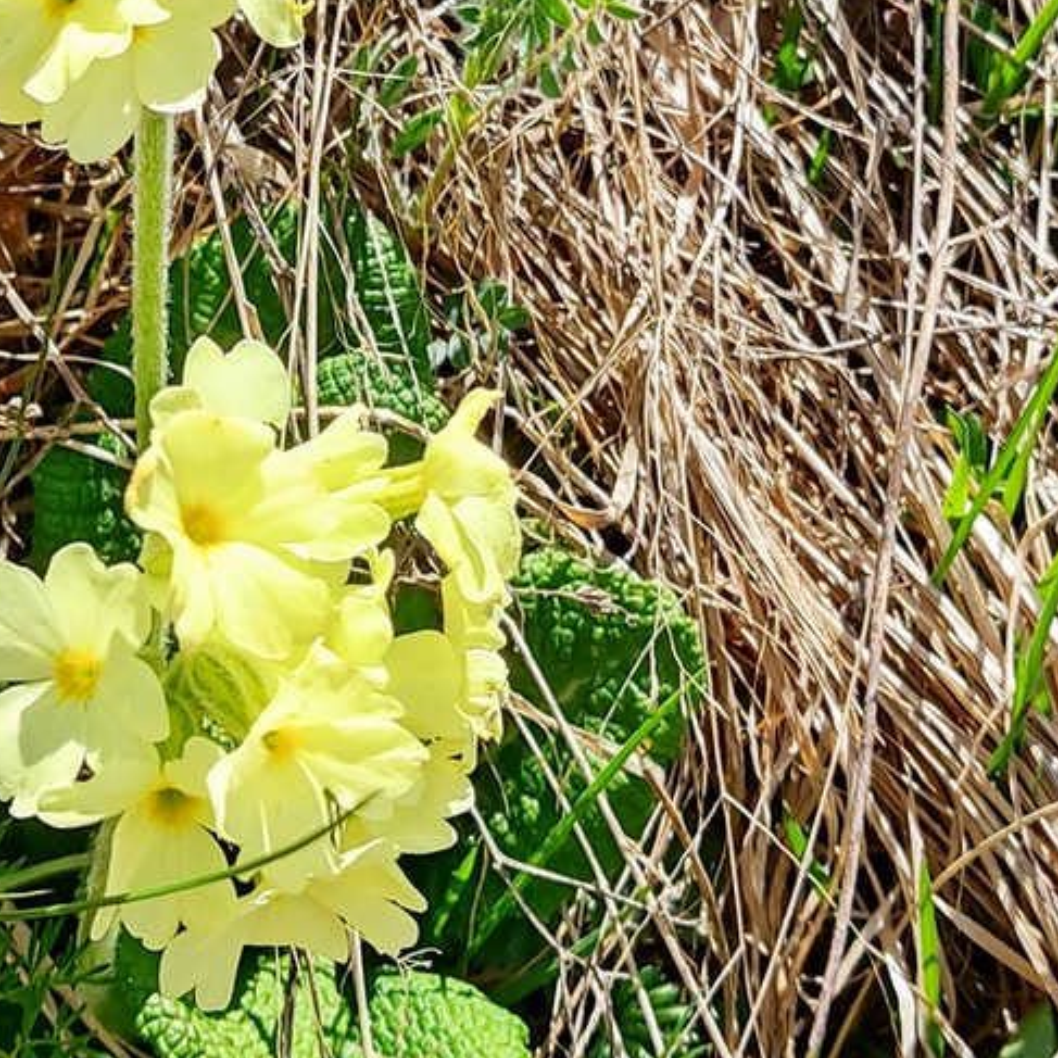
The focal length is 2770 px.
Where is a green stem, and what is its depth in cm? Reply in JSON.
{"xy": [150, 261], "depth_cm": 24.3}
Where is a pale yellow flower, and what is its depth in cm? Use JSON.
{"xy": [242, 529], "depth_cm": 21.4}
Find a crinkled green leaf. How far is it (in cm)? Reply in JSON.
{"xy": [539, 774], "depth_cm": 29.0}
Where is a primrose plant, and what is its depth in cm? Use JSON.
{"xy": [229, 498], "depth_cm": 21.4}
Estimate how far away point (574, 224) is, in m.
0.313
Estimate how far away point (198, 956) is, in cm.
22.4
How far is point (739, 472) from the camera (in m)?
0.306
